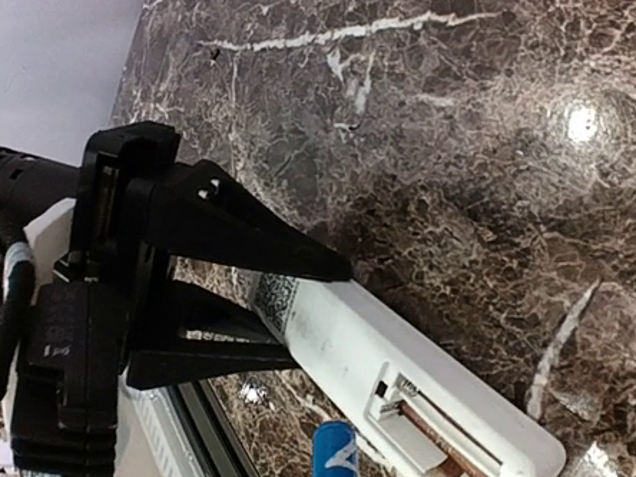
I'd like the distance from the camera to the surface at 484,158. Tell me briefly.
The surface at 484,158 has a depth from the camera of 6.0 inches.

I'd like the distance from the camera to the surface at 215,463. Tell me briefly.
The surface at 215,463 has a depth from the camera of 11.1 inches.

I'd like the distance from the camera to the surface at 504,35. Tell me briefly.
The surface at 504,35 has a depth from the camera of 5.8 inches.

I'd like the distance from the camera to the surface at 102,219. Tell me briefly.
The surface at 102,219 has a depth from the camera of 6.2 inches.

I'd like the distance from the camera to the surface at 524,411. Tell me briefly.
The surface at 524,411 has a depth from the camera of 5.1 inches.

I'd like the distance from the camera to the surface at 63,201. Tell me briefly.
The surface at 63,201 has a depth from the camera of 6.5 inches.

